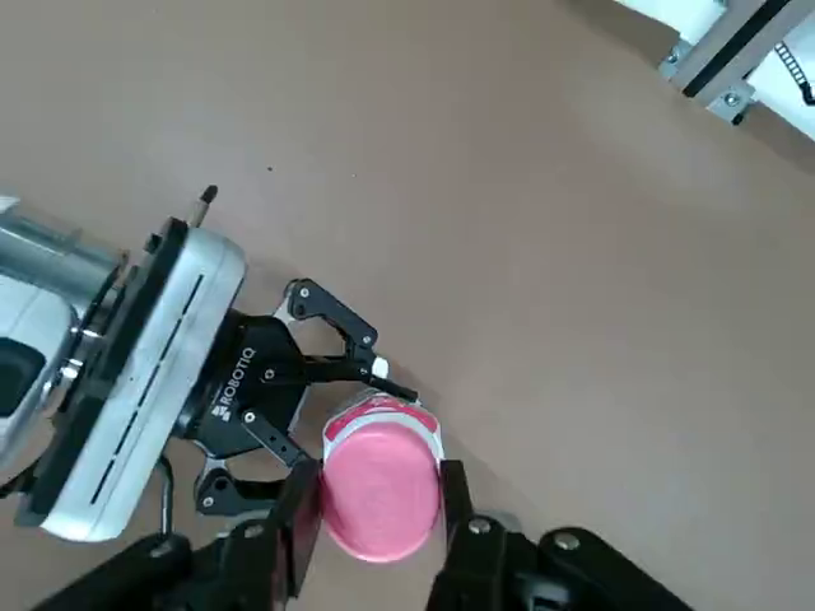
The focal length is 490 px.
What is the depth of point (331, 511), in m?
0.15
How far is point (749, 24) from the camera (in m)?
0.34
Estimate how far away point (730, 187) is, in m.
0.39
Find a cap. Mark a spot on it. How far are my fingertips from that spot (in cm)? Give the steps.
Where the fingertips would meet: pixel (382, 480), depth ~ 15.6 cm
Cap: pixel (378, 489), depth ~ 15.0 cm
Forward = object depth - fingertip depth = 15.0 - 15.6 = -0.6 cm
Right of the fingertips ~ -0.1 cm
Down from the fingertips ~ 0.1 cm
Straight-line distance = sqrt(forward**2 + right**2 + down**2) = sqrt((-0.6)**2 + (-0.1)**2 + 0.1**2) = 0.6 cm
